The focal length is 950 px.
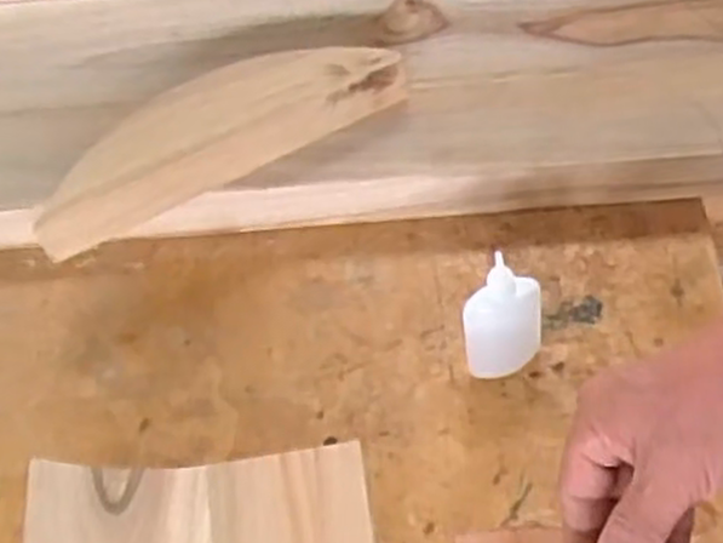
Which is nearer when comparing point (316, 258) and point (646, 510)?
point (646, 510)

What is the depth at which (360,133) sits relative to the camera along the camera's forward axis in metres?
0.668

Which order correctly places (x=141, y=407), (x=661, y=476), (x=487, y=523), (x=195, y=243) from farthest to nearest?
(x=195, y=243)
(x=141, y=407)
(x=487, y=523)
(x=661, y=476)

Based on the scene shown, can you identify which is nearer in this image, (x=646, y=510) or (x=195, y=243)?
(x=646, y=510)

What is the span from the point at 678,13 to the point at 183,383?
0.441 metres

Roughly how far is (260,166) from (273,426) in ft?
0.577

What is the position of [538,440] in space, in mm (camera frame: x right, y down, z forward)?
(107, 103, 573)

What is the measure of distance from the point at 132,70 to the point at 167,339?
0.712 ft

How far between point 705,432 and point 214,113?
0.387 m

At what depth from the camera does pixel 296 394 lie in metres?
0.613

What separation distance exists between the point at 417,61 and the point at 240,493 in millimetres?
343

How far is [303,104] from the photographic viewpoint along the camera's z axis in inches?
25.03

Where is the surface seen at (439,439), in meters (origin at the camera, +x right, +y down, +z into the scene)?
(0.048, 0.103, 0.582)

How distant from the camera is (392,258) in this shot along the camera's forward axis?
2.177 ft

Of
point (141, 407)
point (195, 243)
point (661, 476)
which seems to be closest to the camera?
point (661, 476)

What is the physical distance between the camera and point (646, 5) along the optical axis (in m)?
0.692

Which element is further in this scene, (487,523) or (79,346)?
(79,346)

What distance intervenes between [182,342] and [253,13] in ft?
0.834

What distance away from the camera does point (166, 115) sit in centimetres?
64.5

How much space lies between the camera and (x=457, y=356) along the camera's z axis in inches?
24.01

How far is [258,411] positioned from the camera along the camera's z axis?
61.1 cm

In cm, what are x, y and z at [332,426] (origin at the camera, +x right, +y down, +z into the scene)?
(-1.8, 9.7, 60.1)

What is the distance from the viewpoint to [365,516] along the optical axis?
0.516m
